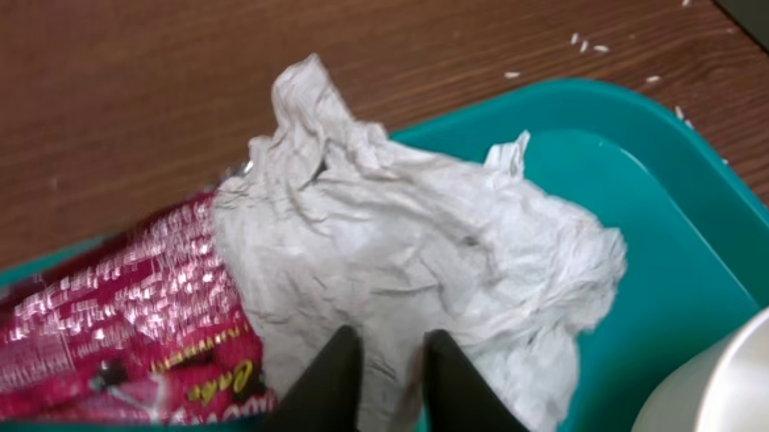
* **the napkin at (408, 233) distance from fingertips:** 3.0 centimeters
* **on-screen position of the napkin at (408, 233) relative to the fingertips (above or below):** above
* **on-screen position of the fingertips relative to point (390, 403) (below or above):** above
